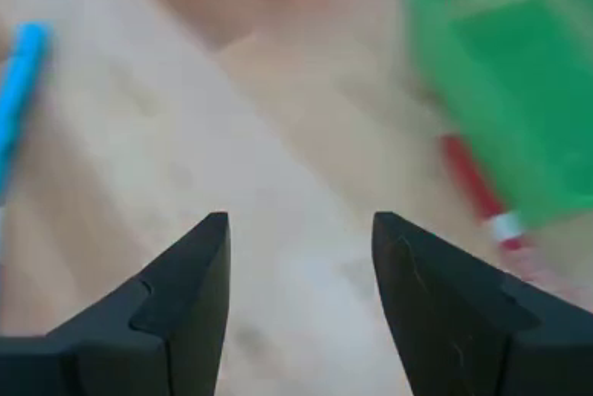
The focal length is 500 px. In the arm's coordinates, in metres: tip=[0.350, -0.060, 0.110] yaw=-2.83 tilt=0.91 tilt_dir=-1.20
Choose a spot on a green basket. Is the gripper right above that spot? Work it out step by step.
Green basket: pixel (572, 64)
Going straight down, the gripper lands at: (299, 336)
Error right in the image ≈ 0.160 m
Error up in the image ≈ 0.142 m
Image right, in the arm's axes = (cos(yaw), sin(yaw)) = (cos(-2.83), sin(-2.83)) = (-0.952, -0.307)
Image up, in the arm's axes = (-sin(yaw), cos(yaw)) = (0.307, -0.952)
Move = error right * image right + error up * image up = 0.160 * (-0.952, -0.307) + 0.142 * (0.307, -0.952) = (-0.109, -0.184) m
New position = tip + move = (0.350, -0.060) + (-0.109, -0.184) = (0.241, -0.244) m
Length of the move = sqrt((-0.109)^2 + (-0.184)^2) = 0.214 m
Lined up (within 0.02 m)? 0.214 >= 0.02, so no
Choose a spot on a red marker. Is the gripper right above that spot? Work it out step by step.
Red marker: pixel (479, 196)
Going straight down, the gripper lands at: (299, 336)
Error right in the image ≈ 0.089 m
Error up in the image ≈ 0.061 m
Image right, in the arm's axes = (cos(yaw), sin(yaw)) = (cos(-2.83), sin(-2.83)) = (-0.952, -0.307)
Image up, in the arm's axes = (-sin(yaw), cos(yaw)) = (0.307, -0.952)
Move = error right * image right + error up * image up = 0.089 * (-0.952, -0.307) + 0.061 * (0.307, -0.952) = (-0.066, -0.085) m
New position = tip + move = (0.350, -0.060) + (-0.066, -0.085) = (0.284, -0.145) m
Length of the move = sqrt((-0.066)^2 + (-0.085)^2) = 0.108 m
Lined up (within 0.02 m)? 0.108 >= 0.02, so no
